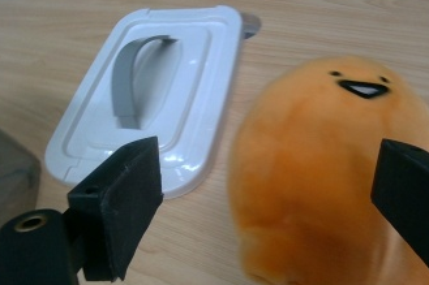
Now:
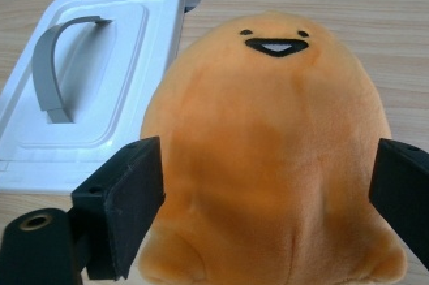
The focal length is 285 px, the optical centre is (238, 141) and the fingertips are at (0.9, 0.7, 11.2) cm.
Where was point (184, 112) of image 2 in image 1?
[286, 137]
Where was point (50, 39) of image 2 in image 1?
[131, 52]
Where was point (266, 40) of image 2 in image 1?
[355, 83]
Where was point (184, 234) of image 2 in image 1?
[281, 241]
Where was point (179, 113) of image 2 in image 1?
[281, 138]
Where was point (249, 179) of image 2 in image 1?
[347, 199]
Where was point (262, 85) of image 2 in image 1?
[357, 121]
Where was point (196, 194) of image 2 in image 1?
[293, 208]
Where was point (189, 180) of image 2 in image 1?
[288, 195]
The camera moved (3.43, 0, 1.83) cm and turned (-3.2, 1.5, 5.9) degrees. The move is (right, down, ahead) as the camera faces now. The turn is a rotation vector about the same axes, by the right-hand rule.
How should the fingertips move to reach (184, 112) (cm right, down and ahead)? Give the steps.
In image 1: (286, 137)
Lens distortion: small
With the camera's turn undone = (286, 137) rotated by (3.2, -1.5, -5.9) degrees = (277, 117)
Parallax in x = 277 - 184 = 93 px
Pixels from centre = 277 - 238 = 39 px
Depth = (focal length * move right - pixels from centre * move ahead) / parallax = (285 * 3.43 - 39 * 1.83) / 93 = (977.55 - 71.37) / 93 = 906.18 / 93 = 9.7 cm
Right of the camera = (x - centre x) * depth / focal length = (184 - 238) * 9.7 / 285 = -1.8 cm
Down from the camera = (y - centre y) * depth / focal length = (112 - 141) * 9.7 / 285 = -1.0 cm
Offset = (right, down, depth) - fingertips = (-1.8, -1.0, 9.7) - (0.9, 0.7, 11.2) = (-2.7, -1.7, -1.5) cm
Between the fingers? no
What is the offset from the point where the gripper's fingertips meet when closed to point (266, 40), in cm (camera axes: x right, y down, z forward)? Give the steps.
In image 1: (355, 83)
Lens distortion: small
With the camera's turn undone = (355, 83) rotated by (3.2, -1.5, -5.9) degrees = (341, 55)
Parallax in x = 341 - 266 = 75 px
Pixels from centre = 341 - 238 = 103 px
Depth = (focal length * move right - pixels from centre * move ahead) / parallax = (285 * 3.43 - 103 * 1.83) / 75 = (977.55 - 188.49) / 75 = 789.06 / 75 = 10.5 cm
Right of the camera = (x - centre x) * depth / focal length = (266 - 238) * 10.5 / 285 = 1.0 cm
Down from the camera = (y - centre y) * depth / focal length = (40 - 141) * 10.5 / 285 = -3.7 cm
Offset = (right, down, depth) - fingertips = (1.0, -3.7, 10.5) - (0.9, 0.7, 11.2) = (0.1, -4.4, -0.7) cm
Between the fingers? no
